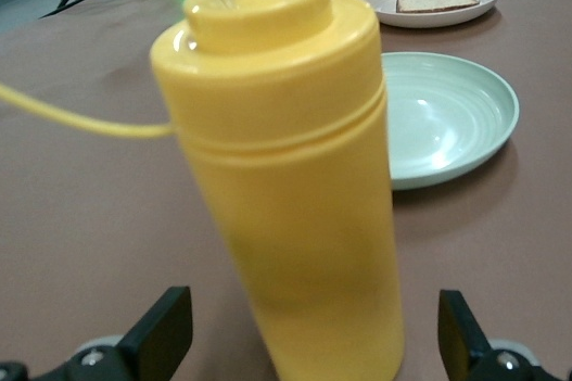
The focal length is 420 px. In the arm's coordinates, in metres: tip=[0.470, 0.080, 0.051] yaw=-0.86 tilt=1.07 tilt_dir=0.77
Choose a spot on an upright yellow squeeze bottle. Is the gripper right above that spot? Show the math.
Upright yellow squeeze bottle: at (292, 198)
Where the gripper would land: (320, 297)
Gap right in the image ≈ 0.005 m (measured parallel to the ground, though from here the point appears left of the landing spot)
Gap up in the image ≈ -0.019 m (measured parallel to the ground, though from here the point appears above the landing spot)
Image right, in the arm's axes = (cos(yaw), sin(yaw)) = (cos(-0.86), sin(-0.86)) = (0.652, -0.758)
Image up, in the arm's axes = (-sin(yaw), cos(yaw)) = (0.758, 0.652)
Move = gap right × image right + gap up × image up = 0.005 × (0.652, -0.758) + (-0.019) × (0.758, 0.652) = (-0.011, -0.016) m
Target = tip + move = (0.470, 0.080) + (-0.011, -0.016) = (0.459, 0.064) m
Distance to move = √((-0.011)² + (-0.016)²) = 0.019 m
Lined up (within 0.02 m)? 0.019 < 0.02, so yes
